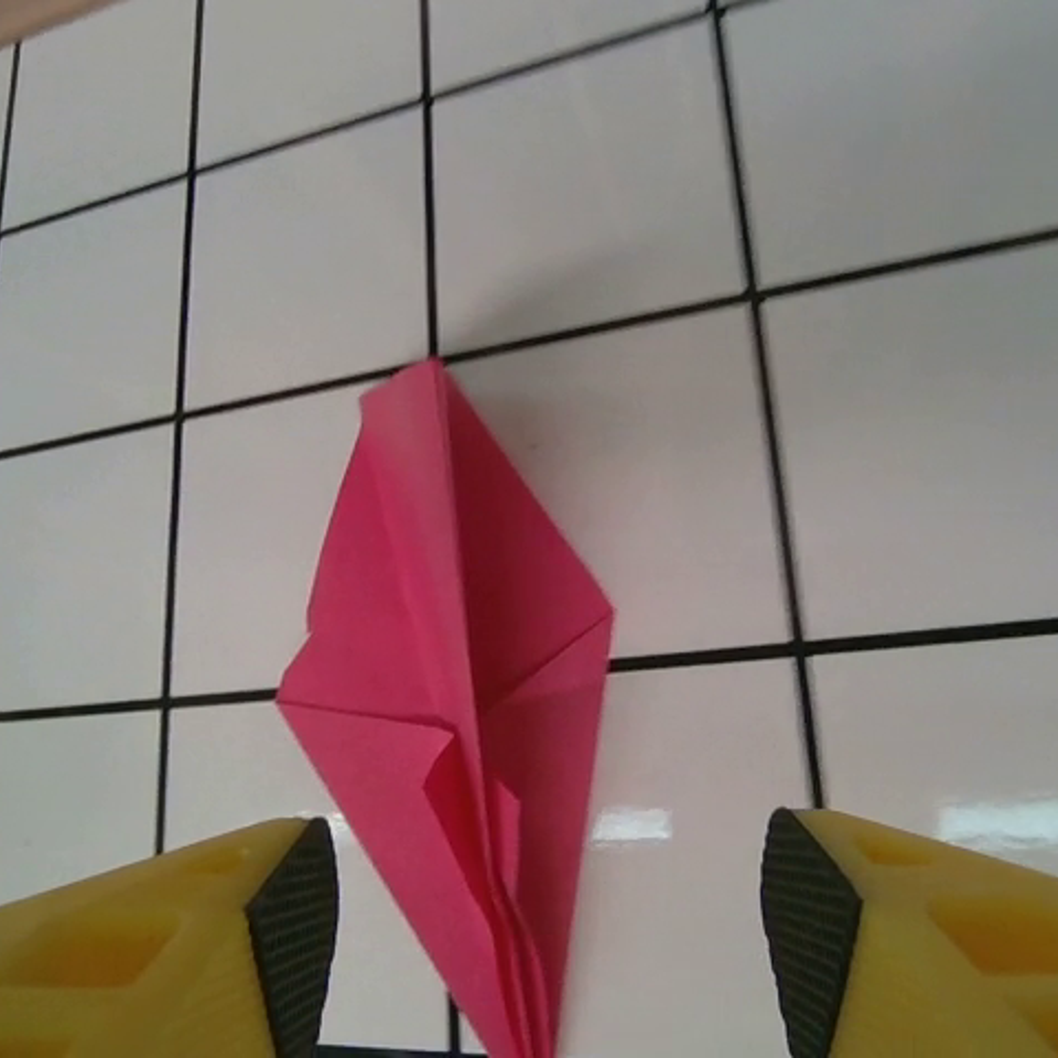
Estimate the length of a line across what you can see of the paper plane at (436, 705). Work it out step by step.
Actual span ≈ 9.2 cm
Edge pixels: (280, 685), (599, 727)
Span in the image = sqrt((599 - 280)^2 + (727 - 685)^2) = 322 px
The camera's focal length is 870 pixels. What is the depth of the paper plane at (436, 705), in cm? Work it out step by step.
Distance = focal length * actual span / span in the image = 870 * 9.2 / 322 = 24.9 cm
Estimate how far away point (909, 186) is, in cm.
23.9
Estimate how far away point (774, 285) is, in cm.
24.6
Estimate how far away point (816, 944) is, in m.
0.077
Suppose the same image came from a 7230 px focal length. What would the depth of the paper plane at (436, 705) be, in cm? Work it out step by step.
Distance = focal length * actual span / span in the image = 7230 * 9.2 / 322 = 206.6 cm
